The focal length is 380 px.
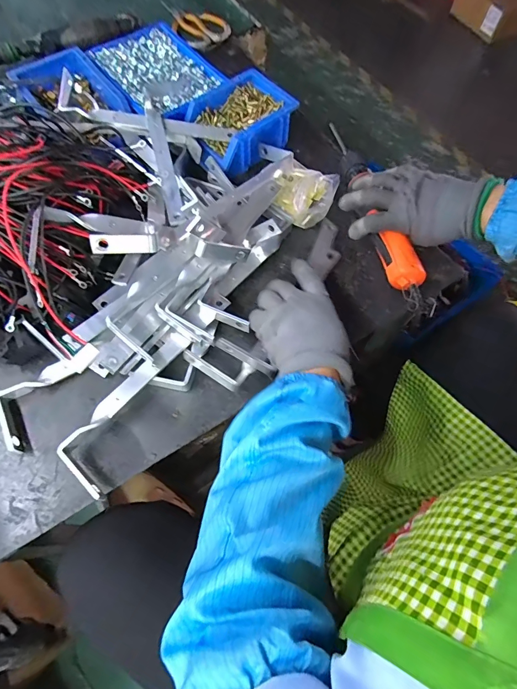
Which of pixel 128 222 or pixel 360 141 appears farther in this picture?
pixel 360 141

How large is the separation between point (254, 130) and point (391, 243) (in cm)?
24.7

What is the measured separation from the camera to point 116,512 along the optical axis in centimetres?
41.4

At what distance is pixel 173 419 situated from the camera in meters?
0.432

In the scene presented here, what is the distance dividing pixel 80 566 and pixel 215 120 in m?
0.591

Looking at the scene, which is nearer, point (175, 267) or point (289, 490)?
point (289, 490)

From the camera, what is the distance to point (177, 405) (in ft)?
1.443

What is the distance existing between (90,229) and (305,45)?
2314 millimetres

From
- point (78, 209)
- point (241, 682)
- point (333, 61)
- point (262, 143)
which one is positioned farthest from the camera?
point (333, 61)

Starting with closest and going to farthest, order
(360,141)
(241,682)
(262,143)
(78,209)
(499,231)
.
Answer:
(241,682), (499,231), (78,209), (262,143), (360,141)

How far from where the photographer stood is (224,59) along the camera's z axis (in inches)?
27.23

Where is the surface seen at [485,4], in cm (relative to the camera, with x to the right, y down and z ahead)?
(120.4, -180.5, 203.3)

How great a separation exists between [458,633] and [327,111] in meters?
2.129

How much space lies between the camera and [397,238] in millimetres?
488

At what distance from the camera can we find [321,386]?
333 millimetres

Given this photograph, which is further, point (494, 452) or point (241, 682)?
point (494, 452)

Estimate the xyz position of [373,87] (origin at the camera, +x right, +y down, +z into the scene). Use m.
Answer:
(0.588, -1.318, 1.963)

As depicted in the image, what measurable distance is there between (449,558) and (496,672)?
6.2 centimetres

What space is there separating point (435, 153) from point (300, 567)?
6.252ft

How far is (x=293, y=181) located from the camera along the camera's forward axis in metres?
0.552

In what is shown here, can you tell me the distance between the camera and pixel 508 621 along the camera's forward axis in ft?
0.515

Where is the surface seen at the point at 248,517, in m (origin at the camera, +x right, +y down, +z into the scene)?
(-0.007, 0.125, 0.277)

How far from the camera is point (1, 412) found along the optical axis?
41.2 cm
